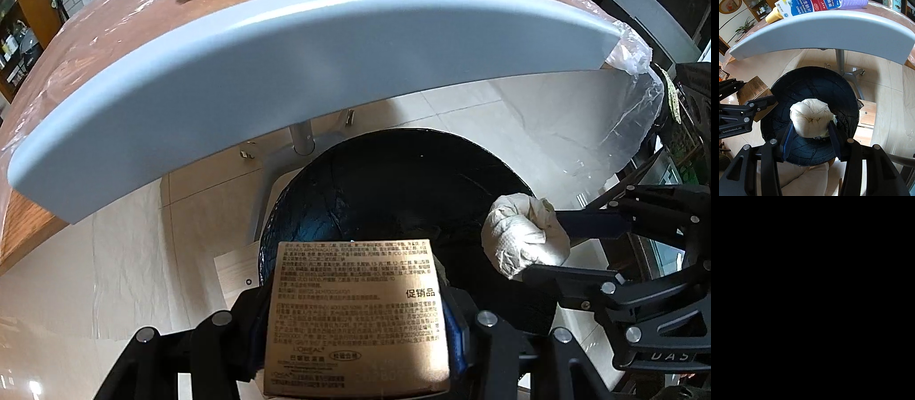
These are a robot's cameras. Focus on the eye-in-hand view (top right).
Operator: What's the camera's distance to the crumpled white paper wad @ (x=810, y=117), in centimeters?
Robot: The crumpled white paper wad @ (x=810, y=117) sits about 11.1 cm away.
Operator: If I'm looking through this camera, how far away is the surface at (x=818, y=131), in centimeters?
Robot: It's roughly 10.9 cm from the lens.
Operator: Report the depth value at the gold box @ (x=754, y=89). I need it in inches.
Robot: Depth: 5.0 in.
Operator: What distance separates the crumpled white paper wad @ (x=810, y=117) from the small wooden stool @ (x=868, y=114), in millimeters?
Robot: Around 355 mm.
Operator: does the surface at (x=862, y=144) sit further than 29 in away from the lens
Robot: no
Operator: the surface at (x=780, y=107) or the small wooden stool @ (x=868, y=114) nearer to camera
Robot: The nearer one is the surface at (x=780, y=107).
